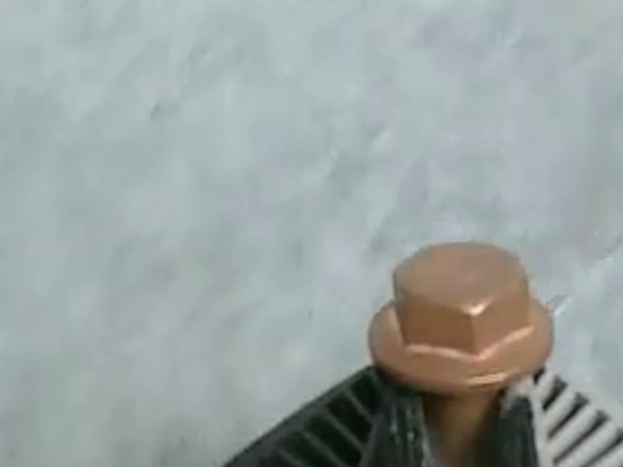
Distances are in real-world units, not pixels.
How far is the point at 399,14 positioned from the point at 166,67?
8.4 cm

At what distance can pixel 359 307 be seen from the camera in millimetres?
276

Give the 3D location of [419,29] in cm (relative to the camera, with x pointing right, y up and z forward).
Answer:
(3.6, 6.9, 33.3)

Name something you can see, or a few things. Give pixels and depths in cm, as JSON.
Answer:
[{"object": "copper bolt", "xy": [465, 338], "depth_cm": 10.3}]

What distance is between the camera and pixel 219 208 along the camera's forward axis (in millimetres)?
314

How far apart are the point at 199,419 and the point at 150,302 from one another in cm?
4.4

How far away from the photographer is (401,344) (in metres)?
0.108

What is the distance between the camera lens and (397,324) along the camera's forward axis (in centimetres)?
11.0

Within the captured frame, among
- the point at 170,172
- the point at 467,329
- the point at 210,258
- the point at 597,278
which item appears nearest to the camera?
the point at 467,329

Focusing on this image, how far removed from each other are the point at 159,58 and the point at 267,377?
0.142 m

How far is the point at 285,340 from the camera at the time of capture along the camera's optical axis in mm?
278

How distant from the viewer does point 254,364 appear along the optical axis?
0.276 m

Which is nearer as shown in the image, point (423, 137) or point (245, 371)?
point (245, 371)

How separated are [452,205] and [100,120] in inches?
5.25

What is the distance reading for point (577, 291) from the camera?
25.7 cm

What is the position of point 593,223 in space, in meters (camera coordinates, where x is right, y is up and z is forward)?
(0.078, 0.003, 0.267)

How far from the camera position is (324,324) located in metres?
0.277
